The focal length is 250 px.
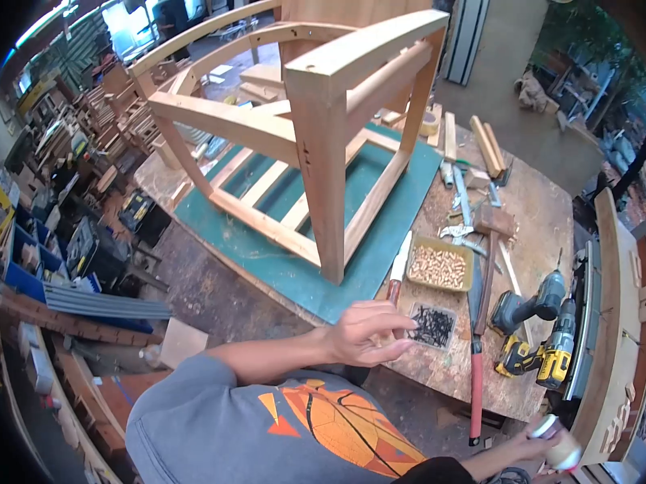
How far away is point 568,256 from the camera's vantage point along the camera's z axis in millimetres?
585

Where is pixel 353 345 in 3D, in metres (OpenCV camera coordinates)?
(0.035, 0.126, 0.282)

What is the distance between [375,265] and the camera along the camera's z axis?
23.62 inches

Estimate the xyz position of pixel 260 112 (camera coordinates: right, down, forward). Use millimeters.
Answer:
(-72, -142, 243)

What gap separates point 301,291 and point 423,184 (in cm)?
48.5

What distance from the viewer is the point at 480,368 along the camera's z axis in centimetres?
48.1

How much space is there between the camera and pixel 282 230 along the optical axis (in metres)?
0.561

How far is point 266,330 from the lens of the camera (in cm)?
141.3

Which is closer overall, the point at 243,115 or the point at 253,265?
the point at 243,115

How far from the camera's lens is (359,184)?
713 mm

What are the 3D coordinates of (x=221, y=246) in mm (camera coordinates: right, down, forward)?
(-284, 13, 657)

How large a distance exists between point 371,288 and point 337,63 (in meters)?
0.503

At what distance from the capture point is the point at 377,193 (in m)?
0.584

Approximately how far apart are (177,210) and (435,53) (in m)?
0.876

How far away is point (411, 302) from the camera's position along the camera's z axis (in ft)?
1.930

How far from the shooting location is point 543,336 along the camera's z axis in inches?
18.83

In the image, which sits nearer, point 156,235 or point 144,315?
point 144,315

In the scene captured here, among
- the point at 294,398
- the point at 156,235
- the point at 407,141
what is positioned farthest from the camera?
the point at 156,235

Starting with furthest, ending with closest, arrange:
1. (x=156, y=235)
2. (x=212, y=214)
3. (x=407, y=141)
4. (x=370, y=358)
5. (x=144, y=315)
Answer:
(x=156, y=235) > (x=144, y=315) > (x=212, y=214) > (x=407, y=141) > (x=370, y=358)

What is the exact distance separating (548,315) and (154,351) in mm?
1796

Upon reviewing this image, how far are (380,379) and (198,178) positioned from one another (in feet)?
4.238

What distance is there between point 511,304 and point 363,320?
0.477 m

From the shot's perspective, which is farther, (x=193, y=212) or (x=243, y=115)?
(x=193, y=212)
